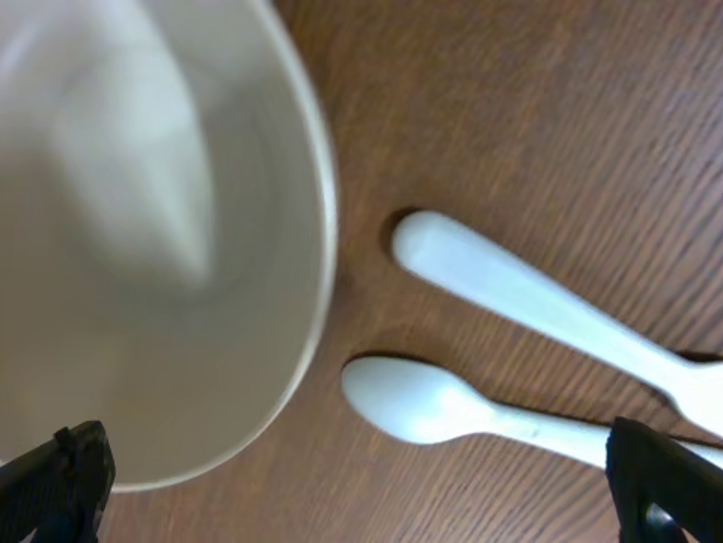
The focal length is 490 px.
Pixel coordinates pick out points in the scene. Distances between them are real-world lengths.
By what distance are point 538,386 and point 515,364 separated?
0.040ft

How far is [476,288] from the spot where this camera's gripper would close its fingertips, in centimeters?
8.6

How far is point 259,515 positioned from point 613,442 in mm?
181

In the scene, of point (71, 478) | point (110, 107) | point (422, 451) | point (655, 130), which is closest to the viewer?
point (71, 478)

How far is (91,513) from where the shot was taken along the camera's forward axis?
3.41 inches

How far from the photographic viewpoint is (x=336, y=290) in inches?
7.18

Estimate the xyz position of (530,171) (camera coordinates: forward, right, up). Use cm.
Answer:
(15.7, 5.4, 3.2)

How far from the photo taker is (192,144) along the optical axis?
6.91 inches

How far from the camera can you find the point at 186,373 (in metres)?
0.174

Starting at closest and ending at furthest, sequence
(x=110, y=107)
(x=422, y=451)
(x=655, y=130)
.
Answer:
(x=655, y=130)
(x=110, y=107)
(x=422, y=451)

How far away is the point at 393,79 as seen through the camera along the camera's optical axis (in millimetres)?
156

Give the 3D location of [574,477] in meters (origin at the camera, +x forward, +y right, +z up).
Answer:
(0.189, 0.082, -0.079)

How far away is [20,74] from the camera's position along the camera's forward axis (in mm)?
179

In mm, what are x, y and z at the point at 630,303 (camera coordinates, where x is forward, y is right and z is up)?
(165, 89, -11)

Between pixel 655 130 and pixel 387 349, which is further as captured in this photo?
pixel 387 349

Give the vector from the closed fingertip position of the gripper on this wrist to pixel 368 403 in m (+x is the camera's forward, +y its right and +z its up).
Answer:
(0.096, 0.006, -0.017)

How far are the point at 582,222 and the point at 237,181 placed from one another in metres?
0.119

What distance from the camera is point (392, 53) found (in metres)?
0.154

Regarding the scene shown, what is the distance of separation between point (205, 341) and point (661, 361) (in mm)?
158

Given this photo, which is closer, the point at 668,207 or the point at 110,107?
the point at 668,207

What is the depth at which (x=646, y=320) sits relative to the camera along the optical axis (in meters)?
0.165

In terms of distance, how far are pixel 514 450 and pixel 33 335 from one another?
190mm

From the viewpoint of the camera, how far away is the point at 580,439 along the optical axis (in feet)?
0.596

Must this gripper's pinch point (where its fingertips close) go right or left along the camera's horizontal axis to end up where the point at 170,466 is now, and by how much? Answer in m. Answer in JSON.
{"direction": "left", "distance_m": 0.053}

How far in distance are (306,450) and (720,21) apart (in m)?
0.203

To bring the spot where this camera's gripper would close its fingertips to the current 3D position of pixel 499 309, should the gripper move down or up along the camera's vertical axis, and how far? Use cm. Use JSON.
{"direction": "up", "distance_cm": 2.2}

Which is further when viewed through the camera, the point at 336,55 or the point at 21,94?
the point at 21,94
